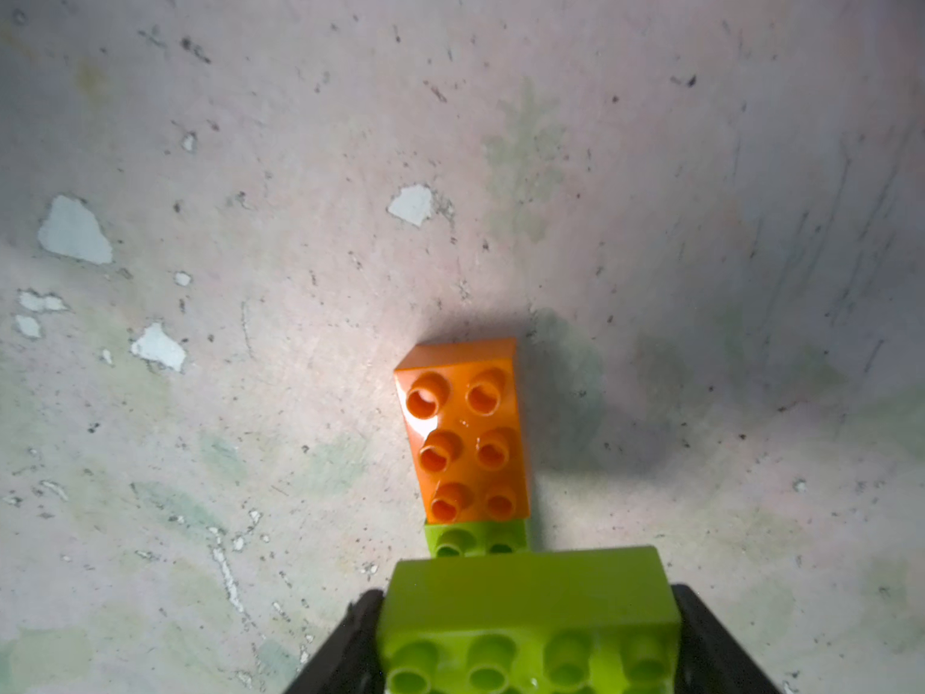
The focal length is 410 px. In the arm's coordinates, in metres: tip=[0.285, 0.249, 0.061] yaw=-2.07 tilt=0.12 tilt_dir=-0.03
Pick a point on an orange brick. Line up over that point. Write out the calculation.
Orange brick: at (453, 381)
Spot straight below the gripper: (519, 602)
Error right in the image ≈ -0.019 m
Error up in the image ≈ 0.042 m
Image right, in the arm's axes = (cos(yaw), sin(yaw)) = (cos(-2.07), sin(-2.07)) = (-0.479, -0.878)
Image up, in the arm's axes = (-sin(yaw), cos(yaw)) = (0.878, -0.479)
Move = error right * image right + error up * image up = -0.019 * (-0.479, -0.878) + 0.042 * (0.878, -0.479) = (0.046, -0.003) m
Target = tip + move = (0.285, 0.249) + (0.046, -0.003) = (0.331, 0.246) m
Distance to move = sqrt(0.046^2 + (-0.003)^2) = 0.046 m
Lined up to begin with (within 0.02 m)? 0.046 >= 0.02, so no
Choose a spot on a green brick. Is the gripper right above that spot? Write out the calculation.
Green brick: at (509, 637)
Spot straight below the gripper: (519, 602)
Error right in the image ≈ -0.001 m
Error up in the image ≈ 0.012 m (measured in the arm's xy plane; from this camera angle, the point appears below the landing spot)
Image right, in the arm's axes = (cos(yaw), sin(yaw)) = (cos(-2.07), sin(-2.07)) = (-0.479, -0.878)
Image up, in the arm's axes = (-sin(yaw), cos(yaw)) = (0.878, -0.479)
Move = error right * image right + error up * image up = -0.001 * (-0.479, -0.878) + 0.012 * (0.878, -0.479) = (0.011, -0.005) m
Target = tip + move = (0.285, 0.249) + (0.011, -0.005) = (0.296, 0.244) m
Distance to move = sqrt(0.011^2 + (-0.005)^2) = 0.012 m
Lined up (within 0.02 m)? 0.012 < 0.02, so yes
